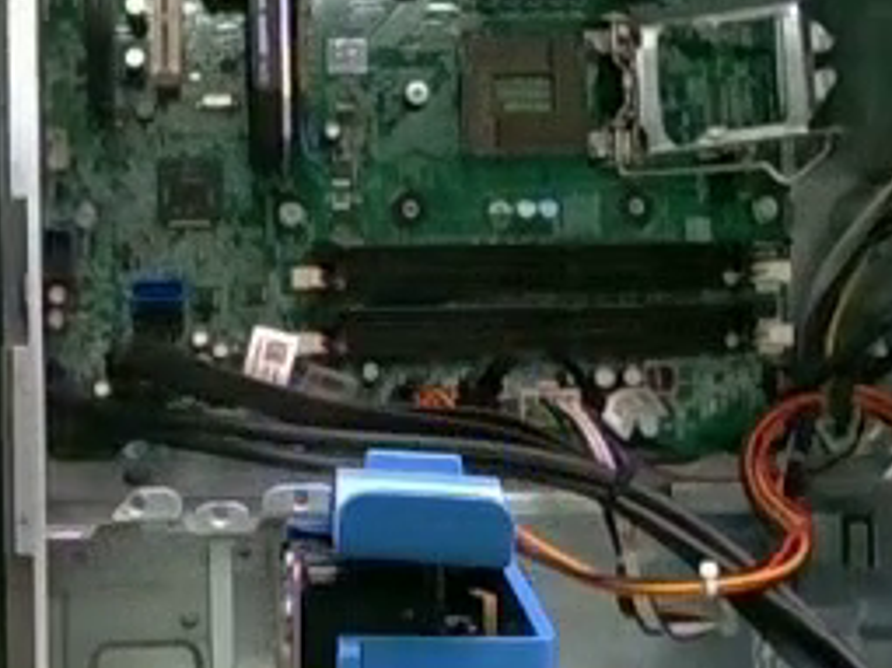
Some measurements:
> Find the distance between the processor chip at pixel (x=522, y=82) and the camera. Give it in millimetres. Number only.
453
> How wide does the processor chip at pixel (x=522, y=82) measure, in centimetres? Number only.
4.0
